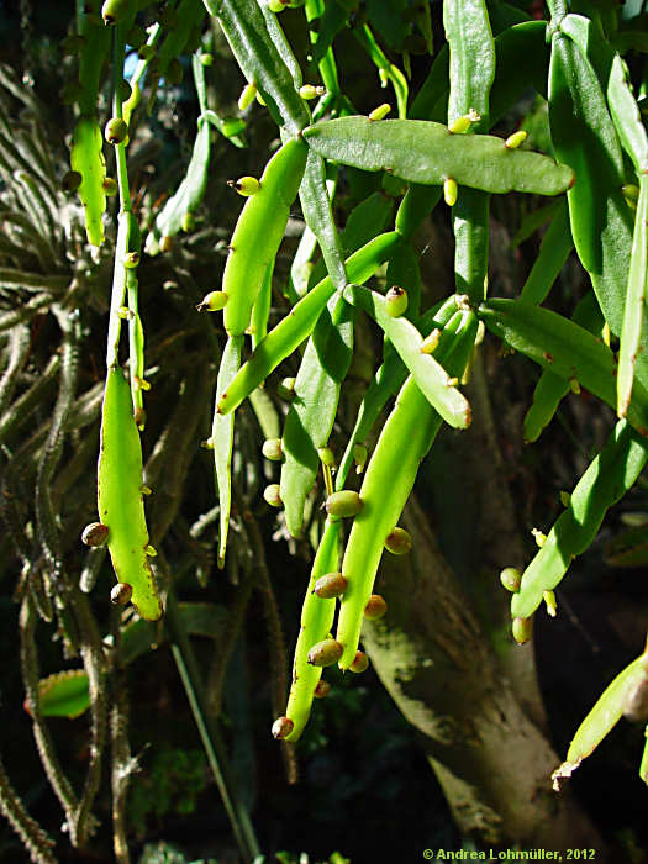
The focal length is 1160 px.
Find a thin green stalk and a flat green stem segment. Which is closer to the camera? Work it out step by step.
Thin green stalk: pixel (210, 732), depth ≈ 74.2 cm
Flat green stem segment: pixel (393, 483), depth ≈ 43.3 cm
Comparison: 43.3 < 74.2
Closer to the camera: flat green stem segment
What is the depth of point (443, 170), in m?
0.434
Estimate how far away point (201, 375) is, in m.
0.675
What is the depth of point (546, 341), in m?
0.436
